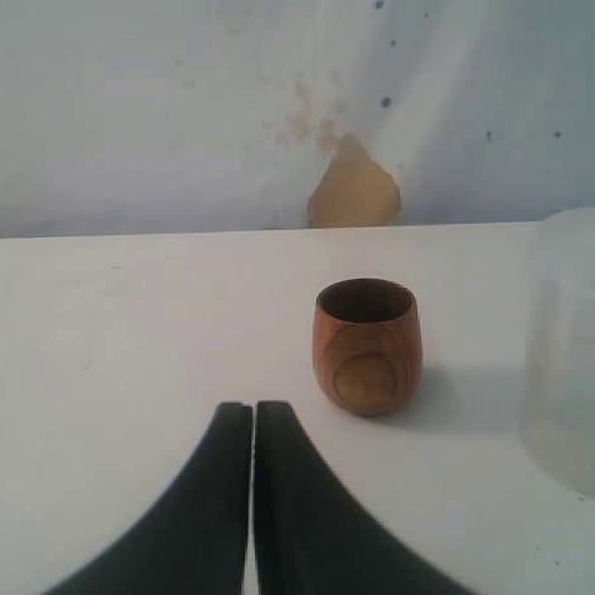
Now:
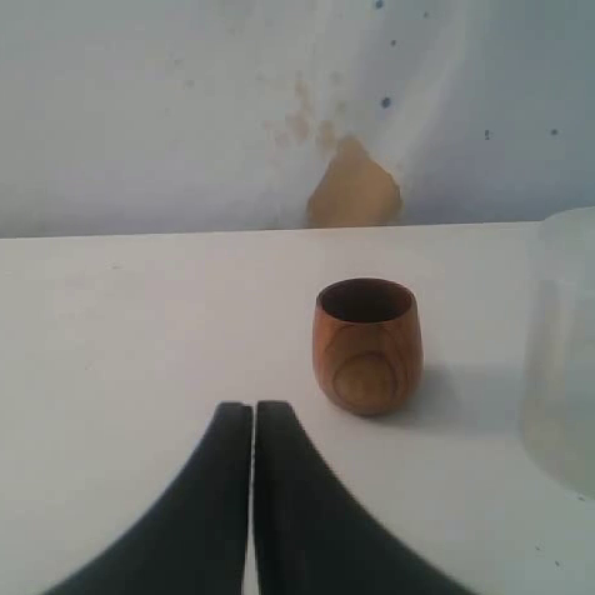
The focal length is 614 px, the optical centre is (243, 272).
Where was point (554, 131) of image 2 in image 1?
[557, 134]
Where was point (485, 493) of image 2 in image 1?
[485, 493]
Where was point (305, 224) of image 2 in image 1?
[305, 224]
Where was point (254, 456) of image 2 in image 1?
on the gripper
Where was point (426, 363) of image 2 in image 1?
[426, 363]
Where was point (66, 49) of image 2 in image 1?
[67, 48]
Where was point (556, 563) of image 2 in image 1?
[557, 563]
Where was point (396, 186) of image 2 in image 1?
[397, 187]
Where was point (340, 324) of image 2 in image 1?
[340, 324]
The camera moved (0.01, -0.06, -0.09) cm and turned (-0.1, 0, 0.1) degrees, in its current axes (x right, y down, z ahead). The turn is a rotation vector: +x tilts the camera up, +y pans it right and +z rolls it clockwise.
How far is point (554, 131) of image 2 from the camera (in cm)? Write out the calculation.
In image 1: (557, 134)
Lens distortion: small
Without the rotation = (557, 134) rotated by (0.1, 0, -0.1) degrees = (557, 132)
Disparity in x = 557 - 554 = 3 px, too small to triangulate
Depth ≈ 69.1 cm
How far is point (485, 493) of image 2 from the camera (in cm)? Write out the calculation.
In image 1: (485, 493)
Lens distortion: small
Without the rotation = (485, 493) rotated by (0.1, 0, -0.1) degrees = (485, 491)
Disparity in y = 491 - 493 = -2 px, too small to triangulate
Depth ≈ 35.5 cm
